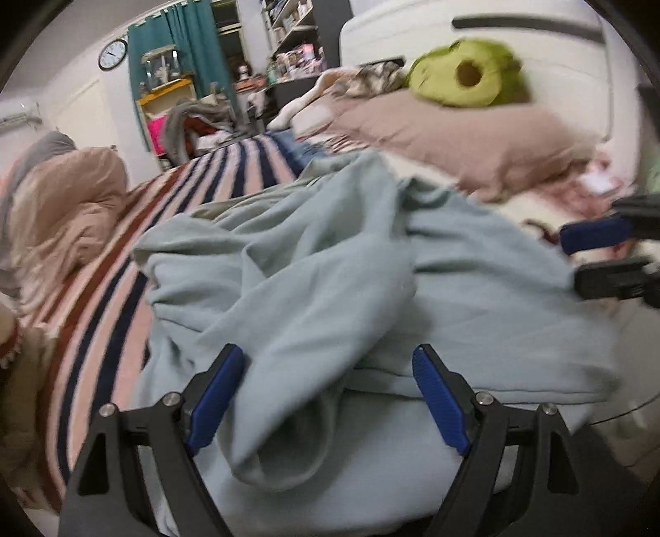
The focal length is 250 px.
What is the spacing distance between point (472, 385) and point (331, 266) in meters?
0.101

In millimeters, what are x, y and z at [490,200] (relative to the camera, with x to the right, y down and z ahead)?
(191, -94, 245)

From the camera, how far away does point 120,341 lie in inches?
7.29

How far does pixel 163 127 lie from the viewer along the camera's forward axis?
1.420 meters

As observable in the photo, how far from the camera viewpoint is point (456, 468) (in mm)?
82

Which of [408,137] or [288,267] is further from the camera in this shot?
[408,137]

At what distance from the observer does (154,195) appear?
68.9 cm

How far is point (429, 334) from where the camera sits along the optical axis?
0.139 meters

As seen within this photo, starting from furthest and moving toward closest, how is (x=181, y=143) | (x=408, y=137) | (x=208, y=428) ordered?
(x=181, y=143) → (x=408, y=137) → (x=208, y=428)

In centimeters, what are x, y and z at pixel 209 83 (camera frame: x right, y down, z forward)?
(-125.4, -207.8, 186.2)

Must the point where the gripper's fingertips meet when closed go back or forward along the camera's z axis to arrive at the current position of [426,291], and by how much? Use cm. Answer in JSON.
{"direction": "forward", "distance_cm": 3.1}

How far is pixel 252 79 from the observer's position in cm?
208.1

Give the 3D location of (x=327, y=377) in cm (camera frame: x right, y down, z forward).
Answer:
(0.0, 4.0, 9.8)

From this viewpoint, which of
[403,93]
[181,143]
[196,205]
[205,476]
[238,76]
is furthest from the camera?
[238,76]

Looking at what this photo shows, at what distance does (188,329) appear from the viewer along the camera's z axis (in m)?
0.146

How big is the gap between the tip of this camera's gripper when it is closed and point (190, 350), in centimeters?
8.4

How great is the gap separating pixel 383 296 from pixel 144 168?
129.55 inches

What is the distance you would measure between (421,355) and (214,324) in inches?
4.03

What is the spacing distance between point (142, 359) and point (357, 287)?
188mm

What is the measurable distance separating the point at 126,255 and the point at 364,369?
1.501 ft

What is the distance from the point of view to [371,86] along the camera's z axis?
64.8 cm

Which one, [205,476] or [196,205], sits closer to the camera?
[205,476]

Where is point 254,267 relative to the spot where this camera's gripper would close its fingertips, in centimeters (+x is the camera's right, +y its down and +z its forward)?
(-4.3, -4.2, 1.4)

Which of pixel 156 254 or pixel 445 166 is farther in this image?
pixel 445 166

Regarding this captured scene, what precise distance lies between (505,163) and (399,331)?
10.31 inches

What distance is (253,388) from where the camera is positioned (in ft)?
0.312

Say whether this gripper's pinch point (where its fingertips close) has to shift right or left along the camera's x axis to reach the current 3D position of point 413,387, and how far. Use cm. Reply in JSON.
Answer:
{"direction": "right", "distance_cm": 4.4}
